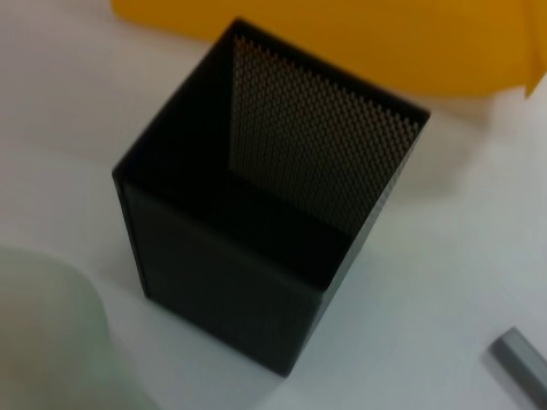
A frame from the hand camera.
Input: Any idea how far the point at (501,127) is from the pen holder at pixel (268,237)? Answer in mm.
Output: About 137 millimetres.
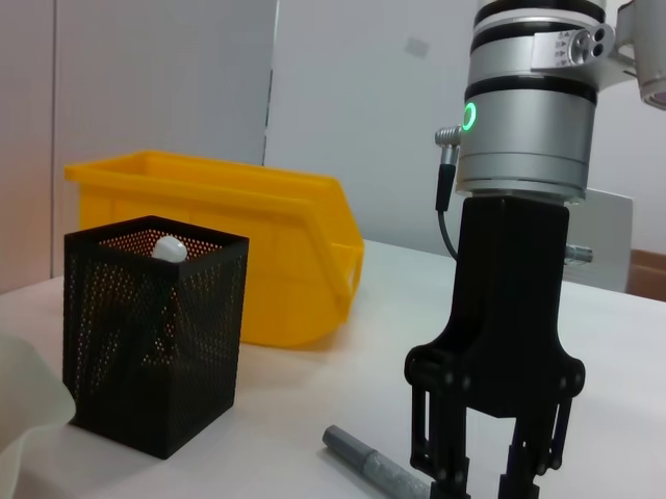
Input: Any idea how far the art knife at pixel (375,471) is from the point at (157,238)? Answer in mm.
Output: About 192 millimetres.
